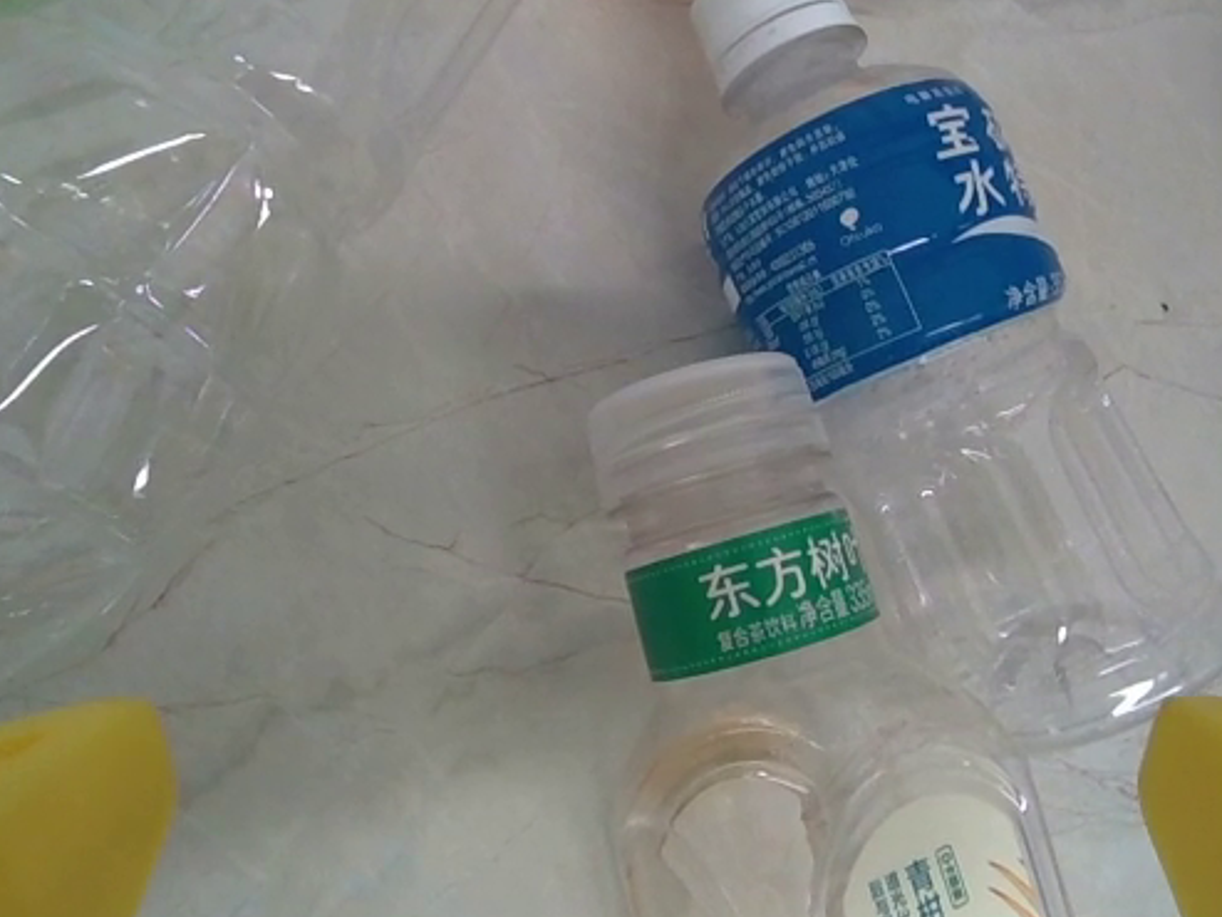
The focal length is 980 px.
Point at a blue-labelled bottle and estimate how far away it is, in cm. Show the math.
Pixel: (873, 236)
Endpoints: (819, 399), (1064, 278)
Apparent span = sqrt((1064 - 819)^2 + (399 - 278)^2) = 273 px
Physical span: about 5.0 cm
Depth = focal length * physical span / apparent span = 980 * 5.0 / 273 = 17.9 cm
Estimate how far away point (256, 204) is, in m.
0.15
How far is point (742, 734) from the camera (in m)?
0.19
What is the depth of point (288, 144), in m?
0.16
